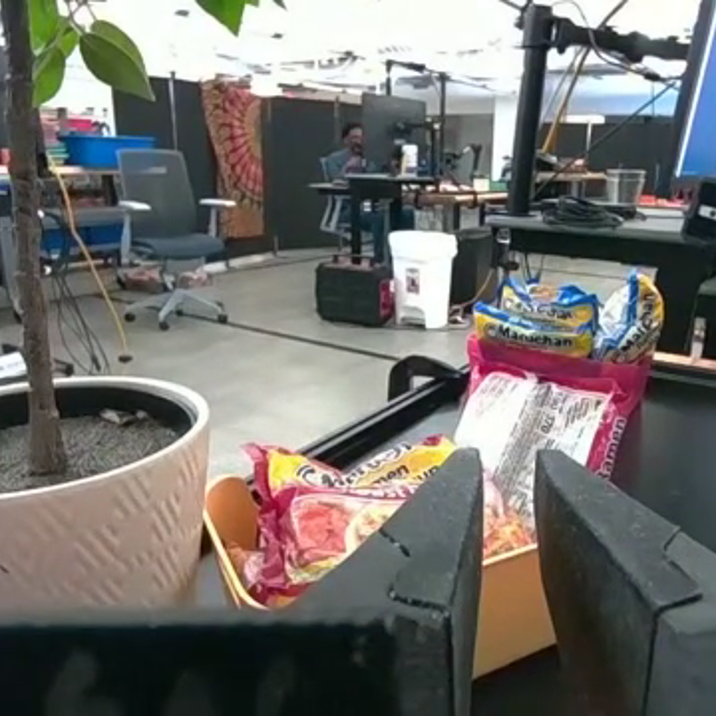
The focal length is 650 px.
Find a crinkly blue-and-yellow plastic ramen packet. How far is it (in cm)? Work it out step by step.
Pixel: (500, 327)
Edge pixels: (473, 320), (592, 344)
Span in the image = sqrt((592 - 473)^2 + (344 - 320)^2) = 121 px
Real span: about 12.5 cm
Distance = focal length * real span / span in the image = 650 * 12.5 / 121 = 67.1 cm
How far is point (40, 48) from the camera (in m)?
0.261
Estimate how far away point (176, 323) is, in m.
4.312
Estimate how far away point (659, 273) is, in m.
1.145
